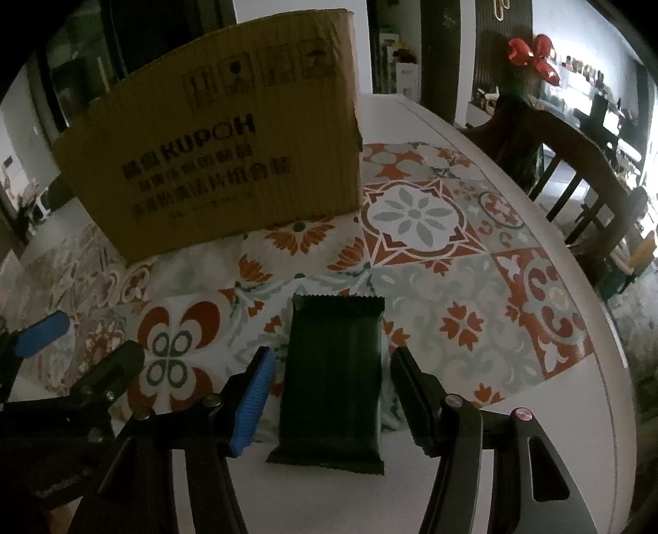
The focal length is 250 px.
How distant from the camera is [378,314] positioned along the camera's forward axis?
0.131 metres

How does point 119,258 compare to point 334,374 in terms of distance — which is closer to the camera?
point 334,374

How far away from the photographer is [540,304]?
0.130 metres

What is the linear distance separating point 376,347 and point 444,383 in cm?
4.2

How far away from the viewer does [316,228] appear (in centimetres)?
18.8

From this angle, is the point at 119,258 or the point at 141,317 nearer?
the point at 141,317

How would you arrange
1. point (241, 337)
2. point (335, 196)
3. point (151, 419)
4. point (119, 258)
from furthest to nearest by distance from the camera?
point (119, 258)
point (335, 196)
point (241, 337)
point (151, 419)

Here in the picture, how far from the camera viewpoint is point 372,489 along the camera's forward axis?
0.286 feet

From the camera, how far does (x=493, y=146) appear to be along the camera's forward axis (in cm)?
38.0

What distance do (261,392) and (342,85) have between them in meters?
0.158

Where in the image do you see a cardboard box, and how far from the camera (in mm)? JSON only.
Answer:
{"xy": [230, 164], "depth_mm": 140}

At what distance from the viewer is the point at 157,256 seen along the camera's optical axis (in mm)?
193

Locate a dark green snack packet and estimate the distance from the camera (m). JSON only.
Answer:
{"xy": [333, 382], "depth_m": 0.112}

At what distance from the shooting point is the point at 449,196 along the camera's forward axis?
19.9cm

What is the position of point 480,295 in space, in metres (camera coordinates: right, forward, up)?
(0.093, 0.141, -0.008)

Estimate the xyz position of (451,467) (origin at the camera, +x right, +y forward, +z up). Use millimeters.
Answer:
(30, 47, -47)

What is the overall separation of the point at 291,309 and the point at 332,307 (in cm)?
2.9

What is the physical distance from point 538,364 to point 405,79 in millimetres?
3505

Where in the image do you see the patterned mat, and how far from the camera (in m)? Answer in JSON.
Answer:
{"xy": [432, 267], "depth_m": 0.157}

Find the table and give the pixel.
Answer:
(538,408)

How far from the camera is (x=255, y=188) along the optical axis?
0.159 metres
